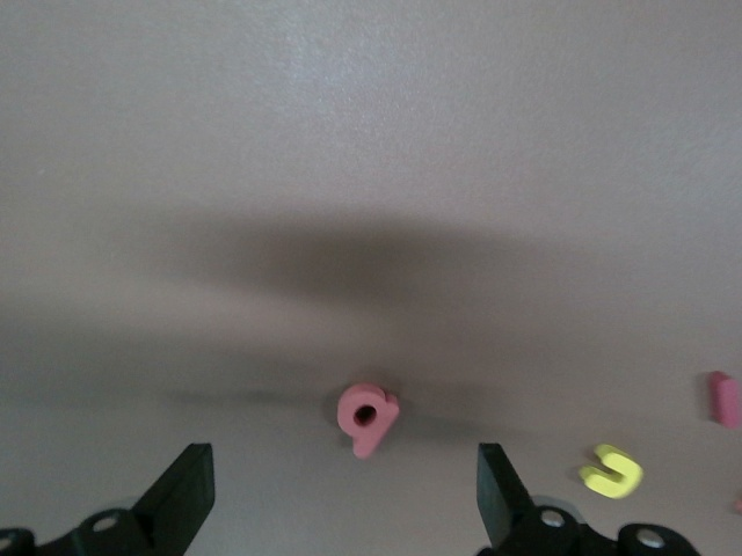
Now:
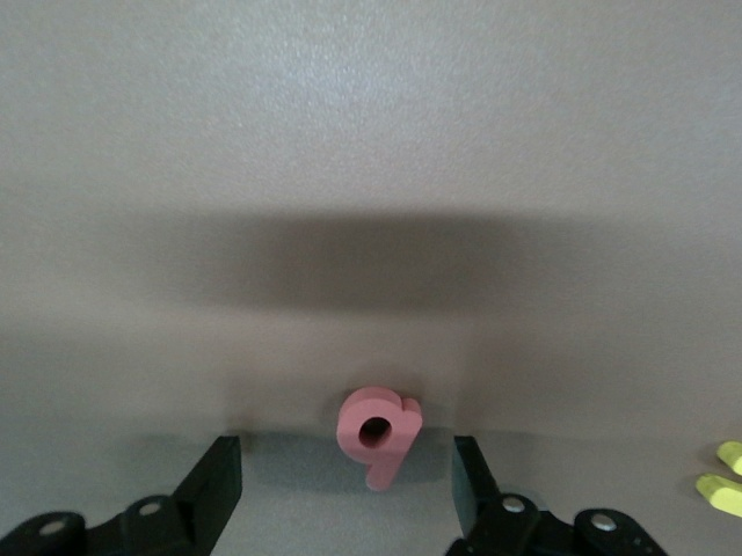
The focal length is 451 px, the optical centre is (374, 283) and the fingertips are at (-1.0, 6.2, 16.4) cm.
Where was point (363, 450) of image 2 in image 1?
[354, 427]
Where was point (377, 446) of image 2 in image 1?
[364, 425]
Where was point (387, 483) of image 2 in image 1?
[369, 452]
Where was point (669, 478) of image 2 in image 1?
[562, 467]
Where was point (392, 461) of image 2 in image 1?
[374, 437]
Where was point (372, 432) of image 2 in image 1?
[361, 415]
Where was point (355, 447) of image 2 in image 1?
[349, 426]
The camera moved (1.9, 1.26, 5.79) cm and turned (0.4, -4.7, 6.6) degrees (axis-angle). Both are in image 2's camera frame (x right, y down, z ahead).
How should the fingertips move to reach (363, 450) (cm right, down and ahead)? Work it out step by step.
Same point in image 1: (354, 427)
Lens distortion: small
Corrected for the turn = (354, 427) rotated by (-0.4, 4.7, -6.6) degrees = (408, 430)
Shift in x = 408 - 363 = 45 px
Pixels from centre = 408 - 374 = 34 px
Depth = (focal length * move right - pixels from centre * move ahead) / shift = (451 * 1.9 - 34 * 5.79) / 45 = (856.9 - 196.86) / 45 = 660.04 / 45 = 14.7 cm
Right of the camera = (x - centre x) * depth / focal length = (363 - 374) * 14.7 / 451 = -0.4 cm
Down from the camera = (y - centre y) * depth / focal length = (450 - 283) * 14.7 / 451 = 5.4 cm
From the fingertips = (right, down, depth) - fingertips = (-0.4, 5.4, 14.7) - (-1.0, 6.2, 16.4) = (0.6, -0.8, -1.7) cm
Between the fingers? yes
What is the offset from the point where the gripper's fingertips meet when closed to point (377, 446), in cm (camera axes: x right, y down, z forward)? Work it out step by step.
Same point in image 1: (364, 425)
Lens distortion: small
Corrected for the turn = (364, 425) rotated by (-0.4, 4.7, -6.6) degrees = (418, 427)
Shift in x = 418 - 377 = 41 px
Pixels from centre = 418 - 374 = 44 px
Depth = (focal length * move right - pixels from centre * move ahead) / shift = (451 * 1.9 - 44 * 5.79) / 41 = (856.9 - 254.76) / 41 = 602.14 / 41 = 14.7 cm
Right of the camera = (x - centre x) * depth / focal length = (377 - 374) * 14.7 / 451 = 0.1 cm
Down from the camera = (y - centre y) * depth / focal length = (446 - 283) * 14.7 / 451 = 5.3 cm
From the fingertips = (right, down, depth) - fingertips = (0.1, 5.3, 14.7) - (-1.0, 6.2, 16.4) = (1.1, -0.9, -1.7) cm
Between the fingers? yes
